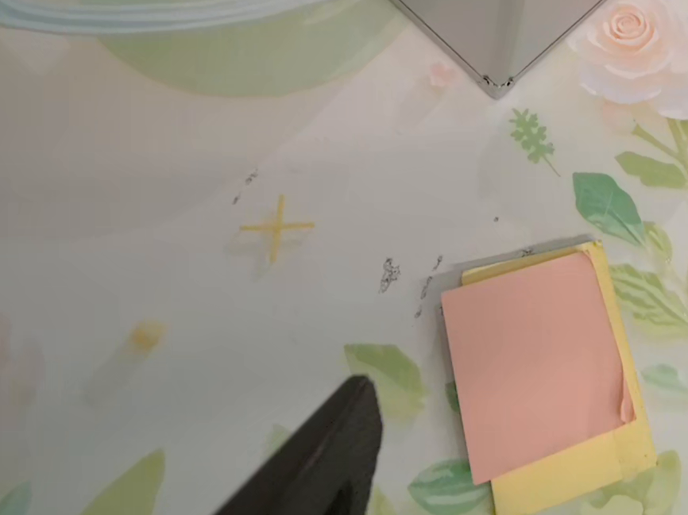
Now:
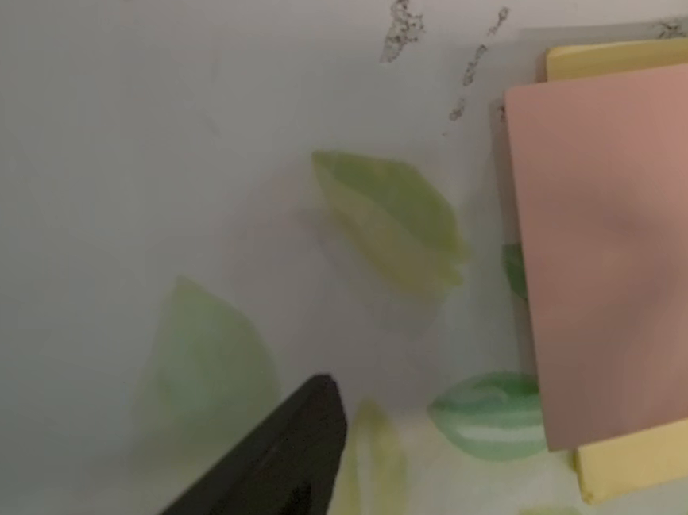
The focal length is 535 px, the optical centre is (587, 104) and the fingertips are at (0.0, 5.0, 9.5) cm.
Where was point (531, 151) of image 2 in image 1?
[455, 324]
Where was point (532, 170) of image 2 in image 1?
[457, 334]
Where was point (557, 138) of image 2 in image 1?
[468, 315]
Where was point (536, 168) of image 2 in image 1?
[459, 333]
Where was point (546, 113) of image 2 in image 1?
[462, 302]
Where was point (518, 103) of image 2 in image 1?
[447, 300]
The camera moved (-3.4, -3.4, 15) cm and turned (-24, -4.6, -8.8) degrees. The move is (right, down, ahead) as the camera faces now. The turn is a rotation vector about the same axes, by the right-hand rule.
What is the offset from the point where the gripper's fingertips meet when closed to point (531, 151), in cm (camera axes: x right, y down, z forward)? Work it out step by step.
Same point in image 1: (455, 324)
Lens distortion: small, but non-square pixels can throw off triangulation
Estimated depth ≈ 11.8 cm
Right of the camera = (x − centre x) × depth / focal length = (531 − 587) × 11.8 / 535 = -1.2 cm
Down from the camera = (y − centre y) × depth / focal length = (151 − 104) × 11.8 / 535 = 1.0 cm
From the fingertips = (right, down, depth) − fingertips = (-1.2, 1.0, 11.8) − (0.0, 5.0, 9.5) = (-1.2, -4.0, 2.3) cm
Between the fingers? no
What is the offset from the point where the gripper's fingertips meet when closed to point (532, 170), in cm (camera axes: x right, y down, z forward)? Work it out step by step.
Same point in image 1: (457, 334)
Lens distortion: small, but non-square pixels can throw off triangulation
Estimated depth ≈ 11.8 cm
Right of the camera = (x − centre x) × depth / focal length = (532 − 587) × 11.8 / 535 = -1.2 cm
Down from the camera = (y − centre y) × depth / focal length = (170 − 104) × 11.8 / 535 = 1.5 cm
From the fingertips = (right, down, depth) − fingertips = (-1.2, 1.5, 11.8) − (0.0, 5.0, 9.5) = (-1.2, -3.5, 2.3) cm
Between the fingers? no
